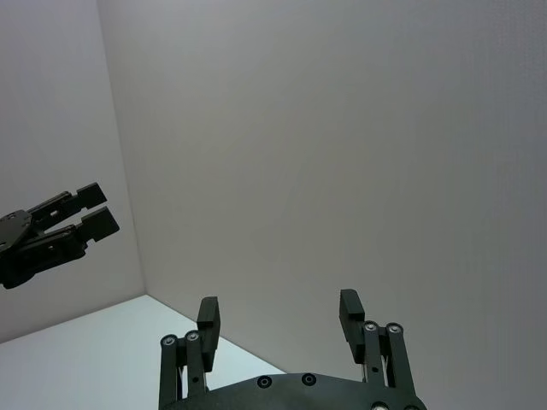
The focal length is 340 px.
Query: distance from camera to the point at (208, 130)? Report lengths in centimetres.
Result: 55.5 centimetres
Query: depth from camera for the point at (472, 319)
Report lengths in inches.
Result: 11.0 inches
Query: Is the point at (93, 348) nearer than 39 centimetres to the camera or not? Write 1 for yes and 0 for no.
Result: 0
